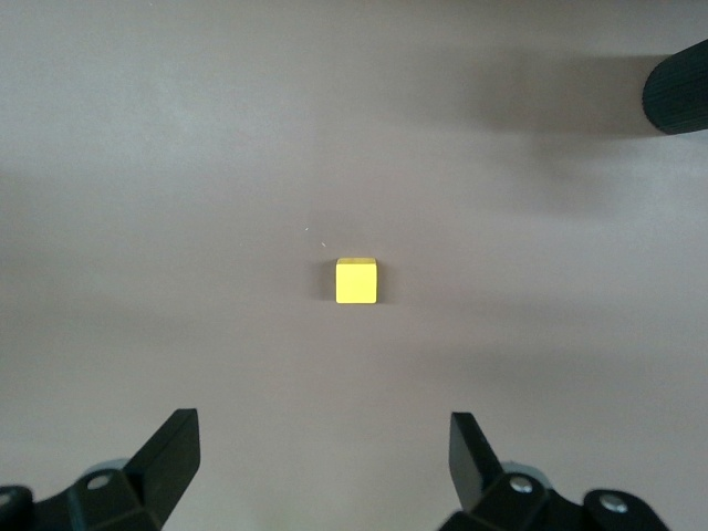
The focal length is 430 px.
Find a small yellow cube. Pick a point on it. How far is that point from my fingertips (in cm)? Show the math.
Where the fingertips would meet: at (328, 423), depth ~ 16.4 cm
Small yellow cube: at (355, 271), depth ~ 51.7 cm
Ahead = object depth - fingertip depth = 51.7 - 16.4 = 35.3 cm
Right of the fingertips ~ 0.9 cm
Down from the fingertips ~ -5.5 cm
Distance = sqrt(ahead**2 + right**2 + down**2) = sqrt(35.3**2 + 0.9**2 + (-5.5)**2) = 35.7 cm
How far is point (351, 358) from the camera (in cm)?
59.6
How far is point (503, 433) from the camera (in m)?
0.613
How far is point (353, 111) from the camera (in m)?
0.539
